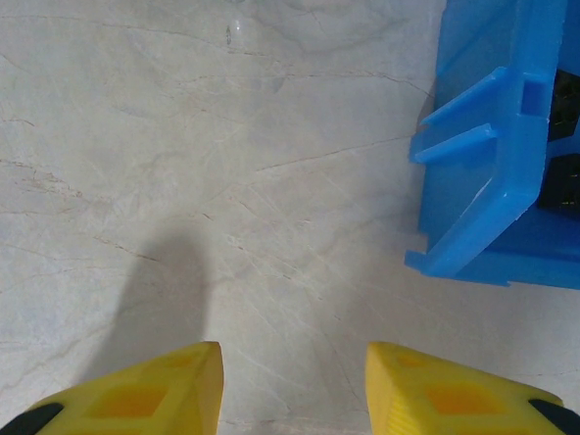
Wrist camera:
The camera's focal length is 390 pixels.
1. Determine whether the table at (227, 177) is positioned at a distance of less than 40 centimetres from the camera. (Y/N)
Y
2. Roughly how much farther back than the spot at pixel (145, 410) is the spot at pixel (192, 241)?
About 15.7 centimetres
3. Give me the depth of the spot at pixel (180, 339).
About 22.9 centimetres
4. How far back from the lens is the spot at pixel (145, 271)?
About 22.8 centimetres
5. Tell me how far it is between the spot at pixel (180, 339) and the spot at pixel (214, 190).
About 9.1 centimetres
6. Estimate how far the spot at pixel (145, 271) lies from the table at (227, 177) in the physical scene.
About 7.4 centimetres
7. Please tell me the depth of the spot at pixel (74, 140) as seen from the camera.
About 22.6 centimetres
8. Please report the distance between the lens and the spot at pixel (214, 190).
About 22.8 centimetres
